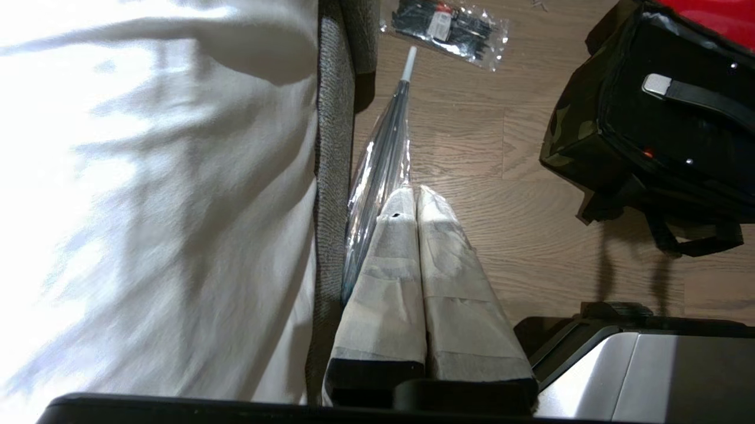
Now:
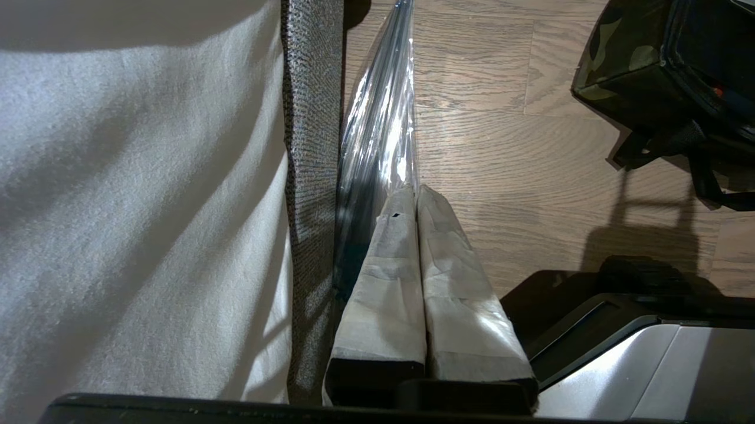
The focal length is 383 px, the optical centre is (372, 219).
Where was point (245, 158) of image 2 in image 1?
[295, 164]
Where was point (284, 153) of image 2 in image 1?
[313, 179]
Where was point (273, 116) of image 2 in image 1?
[310, 148]
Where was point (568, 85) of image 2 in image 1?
[537, 156]
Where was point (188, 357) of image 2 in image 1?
[258, 275]
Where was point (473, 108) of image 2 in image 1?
[460, 174]
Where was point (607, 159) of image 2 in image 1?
[577, 216]
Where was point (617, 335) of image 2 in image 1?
[587, 345]
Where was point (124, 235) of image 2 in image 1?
[243, 172]
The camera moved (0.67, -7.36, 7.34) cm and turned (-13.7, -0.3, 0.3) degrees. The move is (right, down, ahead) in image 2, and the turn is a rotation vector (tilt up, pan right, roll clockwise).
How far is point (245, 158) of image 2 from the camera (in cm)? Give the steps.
Match in image 1: (295, 164)
Lens distortion: small
Corrected for the turn = (295, 164) rotated by (13.7, 0.3, -0.3) degrees = (291, 66)
Shift in y = 66 - 158 = -92 px
Pixels from centre = 66 - 219 = -153 px
Depth = (focal length * move down - pixels from centre * move ahead) / shift = (383 * (-7.36) - (-153) * 7.34) / (-92) = (-2818.88 - (-1123.02)) / (-92) = -1695.86 / (-92) = 18.4 cm
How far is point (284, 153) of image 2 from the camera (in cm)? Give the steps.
Match in image 1: (313, 179)
Lens distortion: small
Corrected for the turn = (313, 179) rotated by (13.7, 0.3, -0.3) degrees = (311, 83)
Shift in y = 83 - 153 = -70 px
Pixels from centre = 83 - 219 = -136 px
Depth = (focal length * move down - pixels from centre * move ahead) / shift = (383 * (-7.36) - (-136) * 7.34) / (-70) = (-2818.88 - (-998.24)) / (-70) = -1820.64 / (-70) = 26.0 cm
